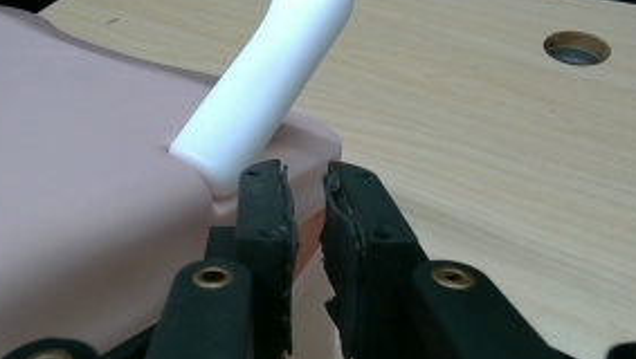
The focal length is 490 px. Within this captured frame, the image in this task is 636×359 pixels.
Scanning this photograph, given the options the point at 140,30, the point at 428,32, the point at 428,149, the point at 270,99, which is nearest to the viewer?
the point at 270,99

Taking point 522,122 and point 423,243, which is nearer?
point 423,243

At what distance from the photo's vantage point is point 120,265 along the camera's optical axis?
0.300 feet

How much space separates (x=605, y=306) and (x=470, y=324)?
26.6 centimetres

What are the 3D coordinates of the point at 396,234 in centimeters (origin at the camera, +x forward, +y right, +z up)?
(7.8, 1.2, -0.9)

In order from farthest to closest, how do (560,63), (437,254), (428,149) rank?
(560,63)
(428,149)
(437,254)

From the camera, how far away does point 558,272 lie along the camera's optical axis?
0.986 ft

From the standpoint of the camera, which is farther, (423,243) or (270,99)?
(423,243)

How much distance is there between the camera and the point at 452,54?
0.44 m

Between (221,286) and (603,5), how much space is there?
0.52 meters

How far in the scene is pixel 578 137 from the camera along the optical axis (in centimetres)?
36.6

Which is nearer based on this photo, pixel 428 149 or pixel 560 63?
pixel 428 149

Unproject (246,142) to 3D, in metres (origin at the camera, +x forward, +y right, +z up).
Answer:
(0.120, -0.018, 0.009)

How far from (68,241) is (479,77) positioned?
38.6 cm

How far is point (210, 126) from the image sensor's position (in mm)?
117

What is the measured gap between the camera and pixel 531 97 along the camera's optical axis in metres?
0.40

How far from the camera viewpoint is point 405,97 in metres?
0.41

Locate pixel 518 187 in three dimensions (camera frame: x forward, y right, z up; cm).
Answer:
(34.1, 13.1, -0.5)

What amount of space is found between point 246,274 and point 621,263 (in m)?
0.30

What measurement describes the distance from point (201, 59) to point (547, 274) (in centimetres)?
33.6

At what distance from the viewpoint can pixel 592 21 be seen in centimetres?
45.4

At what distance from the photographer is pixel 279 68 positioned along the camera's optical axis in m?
0.12

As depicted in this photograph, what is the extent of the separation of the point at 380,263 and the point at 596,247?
281 millimetres
